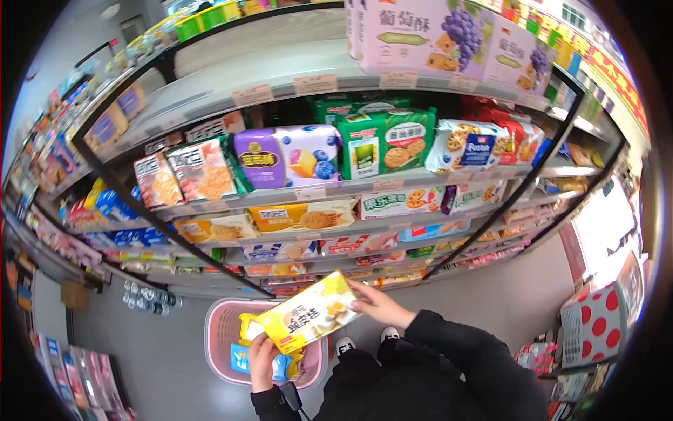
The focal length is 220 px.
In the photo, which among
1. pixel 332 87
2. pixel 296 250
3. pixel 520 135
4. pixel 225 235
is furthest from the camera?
pixel 296 250

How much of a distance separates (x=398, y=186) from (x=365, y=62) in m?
0.217

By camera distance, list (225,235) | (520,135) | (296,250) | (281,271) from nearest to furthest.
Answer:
(520,135)
(225,235)
(296,250)
(281,271)

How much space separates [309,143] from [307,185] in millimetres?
78

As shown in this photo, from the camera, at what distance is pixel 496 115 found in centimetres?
32.2

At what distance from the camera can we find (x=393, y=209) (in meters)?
0.502

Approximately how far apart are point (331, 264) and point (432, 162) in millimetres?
592

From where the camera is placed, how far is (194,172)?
31.8 centimetres

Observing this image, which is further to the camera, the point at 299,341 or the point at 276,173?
the point at 299,341

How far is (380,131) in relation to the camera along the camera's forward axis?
12.12 inches

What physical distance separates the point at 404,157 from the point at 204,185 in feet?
1.164

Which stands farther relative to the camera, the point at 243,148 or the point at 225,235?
the point at 225,235

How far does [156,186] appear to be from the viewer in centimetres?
33.2

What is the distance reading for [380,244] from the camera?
0.633 m

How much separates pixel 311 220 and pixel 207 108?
319mm

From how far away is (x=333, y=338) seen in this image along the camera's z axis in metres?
1.147

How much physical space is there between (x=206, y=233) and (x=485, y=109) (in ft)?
2.378

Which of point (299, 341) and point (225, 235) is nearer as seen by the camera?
point (299, 341)

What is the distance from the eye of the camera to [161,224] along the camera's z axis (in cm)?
42.2

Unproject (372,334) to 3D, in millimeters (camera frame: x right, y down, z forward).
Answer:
(267, 781, 1123)

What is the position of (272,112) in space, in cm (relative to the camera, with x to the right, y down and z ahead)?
(-13.1, -21.7, 45.7)

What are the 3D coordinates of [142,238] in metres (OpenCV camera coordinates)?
(-0.622, 0.108, 0.510)

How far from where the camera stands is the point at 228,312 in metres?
0.688
